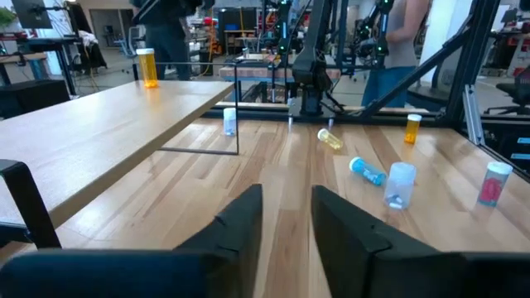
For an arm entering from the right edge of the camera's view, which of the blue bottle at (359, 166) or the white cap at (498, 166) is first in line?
The white cap
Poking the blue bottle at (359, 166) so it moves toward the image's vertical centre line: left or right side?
Right
